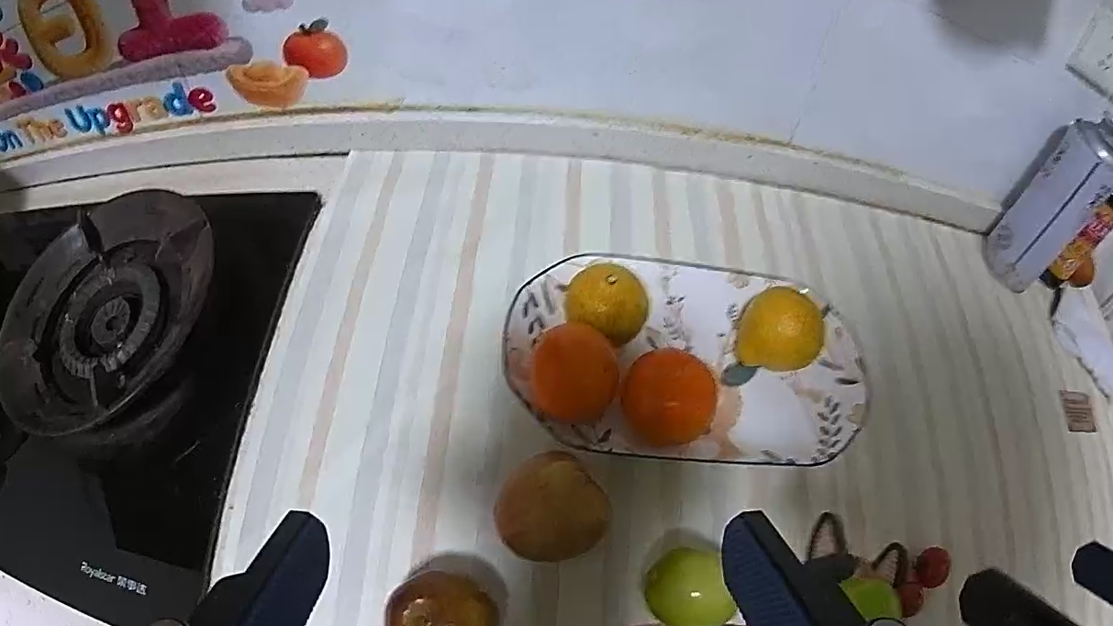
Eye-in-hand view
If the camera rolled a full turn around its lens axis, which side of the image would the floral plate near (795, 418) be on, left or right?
right
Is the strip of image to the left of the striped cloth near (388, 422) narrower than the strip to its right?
yes
